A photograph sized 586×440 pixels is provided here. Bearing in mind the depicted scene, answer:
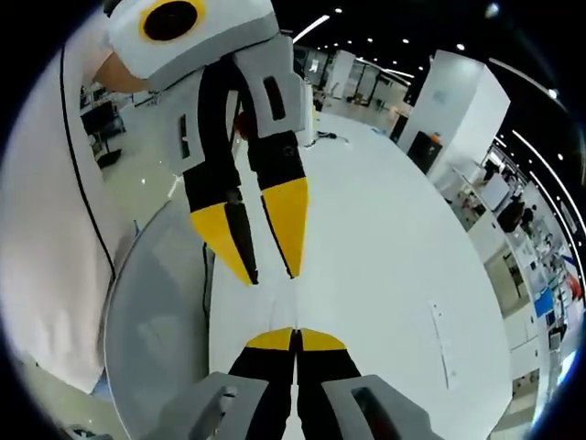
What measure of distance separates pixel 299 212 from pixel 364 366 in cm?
39.5

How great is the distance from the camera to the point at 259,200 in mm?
558

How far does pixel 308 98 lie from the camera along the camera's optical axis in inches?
2.95

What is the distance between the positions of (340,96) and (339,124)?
559.6 centimetres

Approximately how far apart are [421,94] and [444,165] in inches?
50.74

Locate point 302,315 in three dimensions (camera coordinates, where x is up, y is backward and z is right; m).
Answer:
(-0.165, -0.373, 0.018)

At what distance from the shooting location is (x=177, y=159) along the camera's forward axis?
86 mm

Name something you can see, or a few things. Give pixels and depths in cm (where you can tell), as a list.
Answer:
- thin white strip (441, 343): 36.3 cm
- white table (385, 257): 51.9 cm
- clear plastic zip bag (295, 306)

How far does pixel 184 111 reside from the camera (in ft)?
0.250

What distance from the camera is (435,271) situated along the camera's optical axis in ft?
1.728

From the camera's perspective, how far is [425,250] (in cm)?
57.8

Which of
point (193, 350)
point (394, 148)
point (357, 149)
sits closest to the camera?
point (193, 350)

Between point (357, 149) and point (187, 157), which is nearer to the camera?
point (187, 157)

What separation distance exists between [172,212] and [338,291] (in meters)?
0.393

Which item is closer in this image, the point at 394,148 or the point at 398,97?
the point at 394,148

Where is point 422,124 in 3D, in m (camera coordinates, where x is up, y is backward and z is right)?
(1.711, -2.110, 1.978)

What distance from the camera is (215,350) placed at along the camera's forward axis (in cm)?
29.2

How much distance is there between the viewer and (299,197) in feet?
0.281
